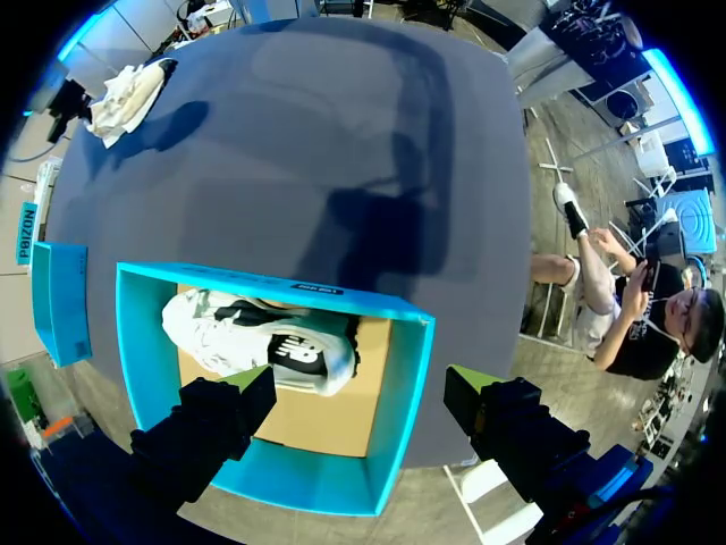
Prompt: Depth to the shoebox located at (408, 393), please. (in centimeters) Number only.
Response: 21.5

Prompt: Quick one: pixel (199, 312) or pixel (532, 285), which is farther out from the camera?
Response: pixel (532, 285)

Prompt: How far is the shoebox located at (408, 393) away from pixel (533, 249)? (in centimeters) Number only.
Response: 140.0

